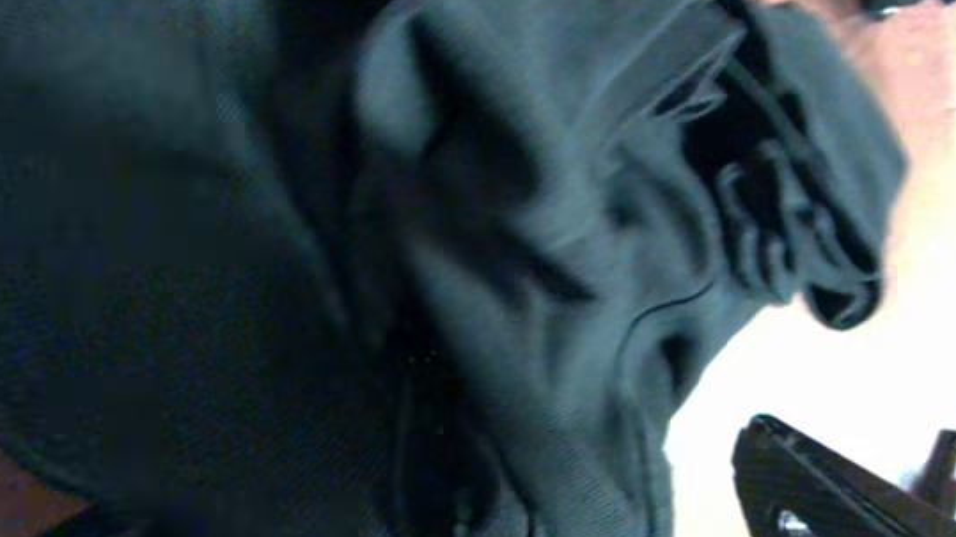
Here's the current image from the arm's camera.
How much should the claw move across and up or down to aim at the black fabric at pixel <387, 190> in cm? Format: JSON Positive means left and down.
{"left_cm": 2.1, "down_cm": -3.3}
What's the along-axis gap between the gripper tips and the black fabric at pixel <387, 190> in cm? Format: JSON
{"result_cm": 3.1}
